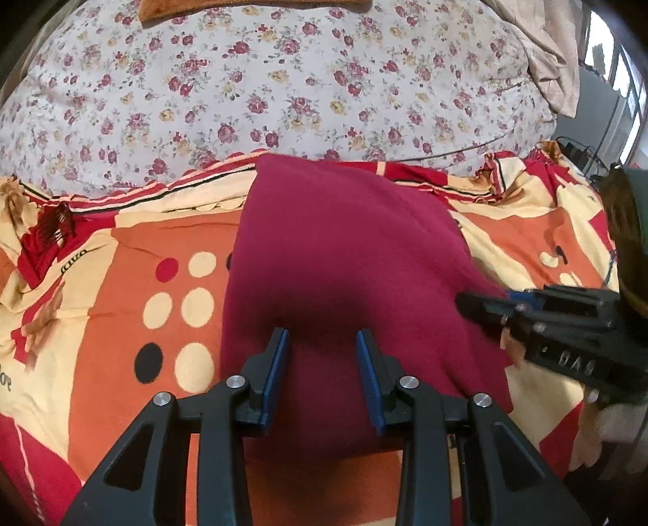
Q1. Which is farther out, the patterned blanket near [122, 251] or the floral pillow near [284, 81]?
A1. The floral pillow.

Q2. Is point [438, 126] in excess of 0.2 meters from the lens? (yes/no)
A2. Yes.

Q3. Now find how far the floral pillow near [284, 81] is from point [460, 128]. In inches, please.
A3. 13.2 inches.

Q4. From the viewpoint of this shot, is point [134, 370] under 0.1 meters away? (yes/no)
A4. No.

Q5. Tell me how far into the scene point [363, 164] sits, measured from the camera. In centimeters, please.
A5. 34.7 centimeters.

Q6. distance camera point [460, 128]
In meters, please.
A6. 0.371 meters.

